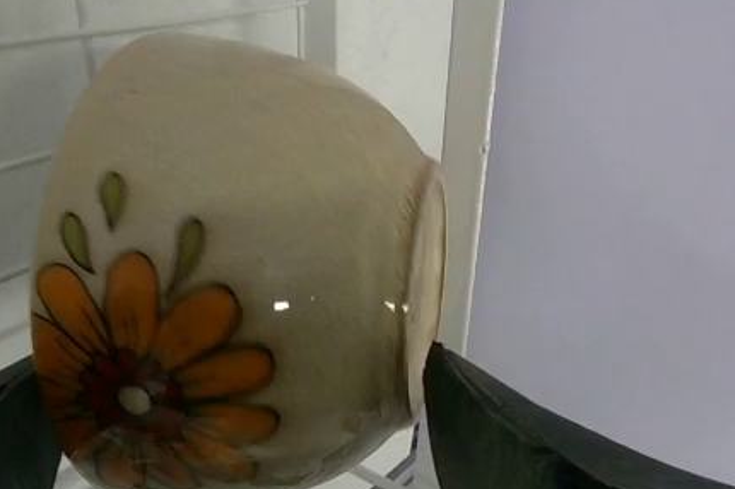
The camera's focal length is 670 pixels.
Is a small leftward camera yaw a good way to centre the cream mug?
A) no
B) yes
B
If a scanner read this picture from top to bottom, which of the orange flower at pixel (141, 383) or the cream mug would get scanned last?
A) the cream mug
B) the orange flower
B
